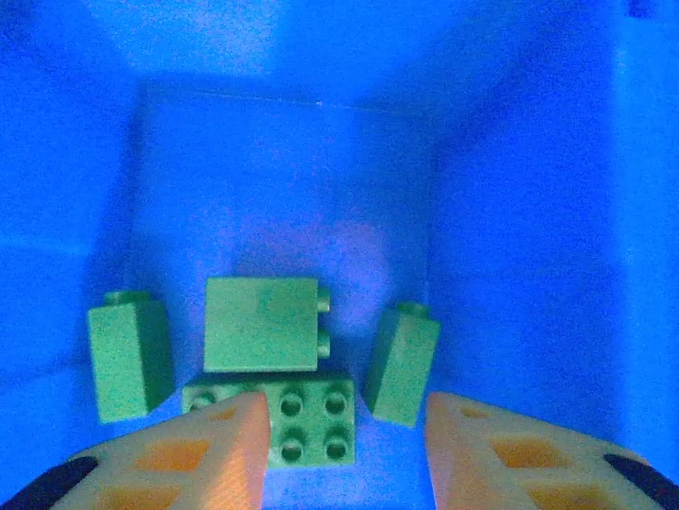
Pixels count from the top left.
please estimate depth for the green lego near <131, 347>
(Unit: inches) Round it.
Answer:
5 inches
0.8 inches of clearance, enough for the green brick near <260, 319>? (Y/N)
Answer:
N
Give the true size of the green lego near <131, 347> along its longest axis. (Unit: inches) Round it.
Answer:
2 inches
